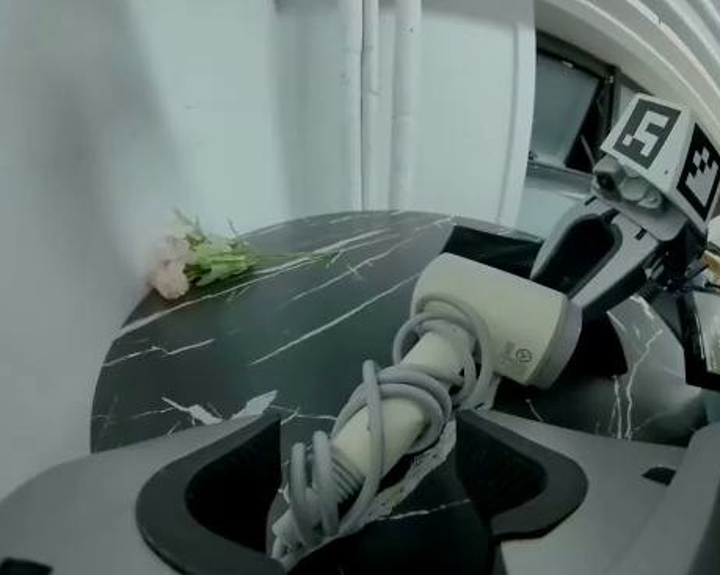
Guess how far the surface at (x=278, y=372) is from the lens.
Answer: 6.8 inches.
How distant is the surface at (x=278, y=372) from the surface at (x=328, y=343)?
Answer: 1.9 inches.
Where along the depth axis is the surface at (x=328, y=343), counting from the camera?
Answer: 7.9 inches.
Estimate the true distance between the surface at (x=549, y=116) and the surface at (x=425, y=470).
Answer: 77.8 inches.
